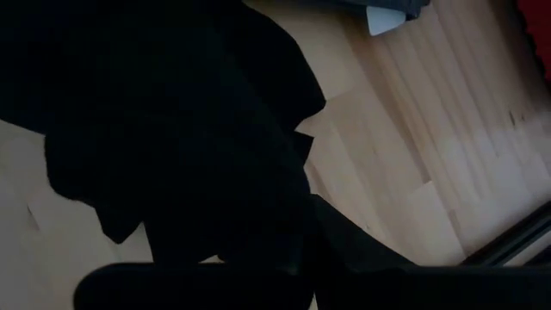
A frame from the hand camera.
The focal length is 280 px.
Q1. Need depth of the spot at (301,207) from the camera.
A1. It's 8.9 centimeters away.

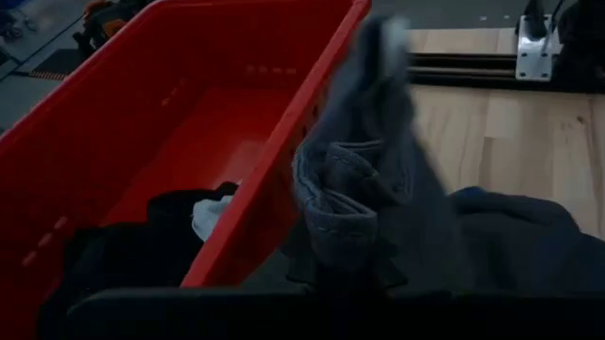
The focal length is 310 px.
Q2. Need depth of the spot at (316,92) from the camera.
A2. It's 31.4 centimeters away.

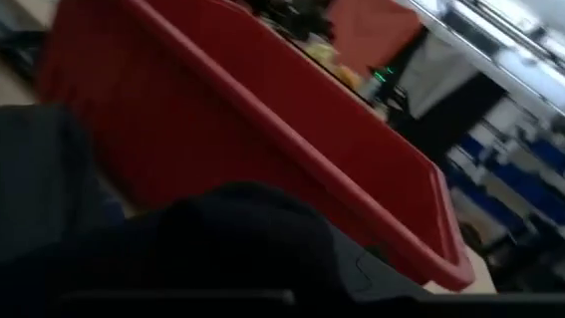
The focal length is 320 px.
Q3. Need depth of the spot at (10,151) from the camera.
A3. It's 25.9 centimeters away.

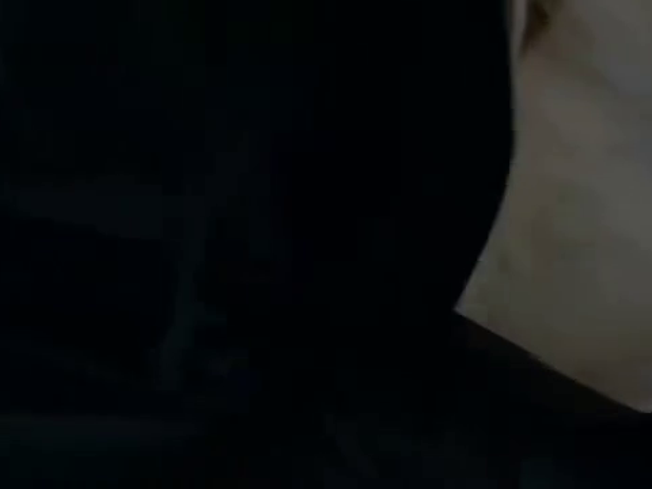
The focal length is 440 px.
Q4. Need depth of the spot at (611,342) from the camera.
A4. It's 10.7 centimeters away.

